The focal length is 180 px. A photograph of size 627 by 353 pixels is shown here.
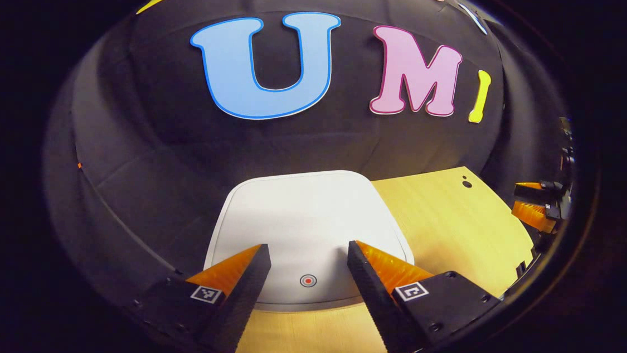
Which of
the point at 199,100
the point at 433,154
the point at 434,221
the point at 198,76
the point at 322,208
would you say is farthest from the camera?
the point at 433,154

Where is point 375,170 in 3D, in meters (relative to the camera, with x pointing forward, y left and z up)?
(0.660, -0.242, 0.023)

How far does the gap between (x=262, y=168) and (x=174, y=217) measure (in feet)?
1.36

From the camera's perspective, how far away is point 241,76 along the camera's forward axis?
1.078 feet

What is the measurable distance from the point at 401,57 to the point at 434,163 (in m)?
0.55

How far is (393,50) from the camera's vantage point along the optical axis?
31.9 centimetres

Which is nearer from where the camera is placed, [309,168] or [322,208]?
[322,208]

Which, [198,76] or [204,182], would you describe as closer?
[198,76]

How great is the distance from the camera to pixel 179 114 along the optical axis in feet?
1.17

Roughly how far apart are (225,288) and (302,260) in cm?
10.0

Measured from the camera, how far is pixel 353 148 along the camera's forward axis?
1.820 feet

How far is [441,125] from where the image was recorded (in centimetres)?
51.4

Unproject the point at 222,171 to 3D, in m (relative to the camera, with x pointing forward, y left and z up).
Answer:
(0.537, 0.301, 0.017)

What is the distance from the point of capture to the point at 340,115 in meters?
0.46

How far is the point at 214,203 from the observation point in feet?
2.09

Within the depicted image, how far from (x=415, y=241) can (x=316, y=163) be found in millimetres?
439

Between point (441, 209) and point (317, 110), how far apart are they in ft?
1.97

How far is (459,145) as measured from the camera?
1.952 feet

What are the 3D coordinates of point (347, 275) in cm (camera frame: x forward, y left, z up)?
(14.5, -3.3, -10.8)

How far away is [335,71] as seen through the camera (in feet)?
1.20

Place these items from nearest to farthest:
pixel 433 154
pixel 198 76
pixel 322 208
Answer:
pixel 322 208, pixel 198 76, pixel 433 154

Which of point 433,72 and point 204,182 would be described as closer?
point 433,72

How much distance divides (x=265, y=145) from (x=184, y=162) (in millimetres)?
284
